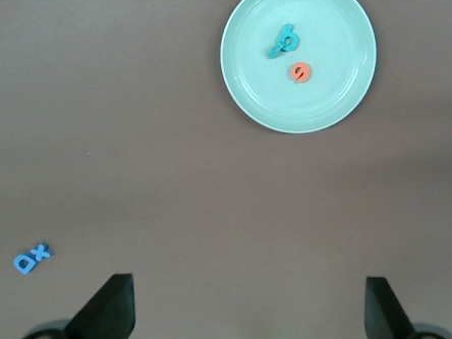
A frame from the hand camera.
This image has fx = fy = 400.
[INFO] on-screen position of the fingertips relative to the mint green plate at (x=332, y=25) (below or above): below
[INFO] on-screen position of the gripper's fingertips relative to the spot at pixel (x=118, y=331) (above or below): above
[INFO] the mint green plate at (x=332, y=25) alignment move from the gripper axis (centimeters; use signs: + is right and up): (+8.3, +16.9)
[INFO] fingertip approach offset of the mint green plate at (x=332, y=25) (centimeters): 36.6
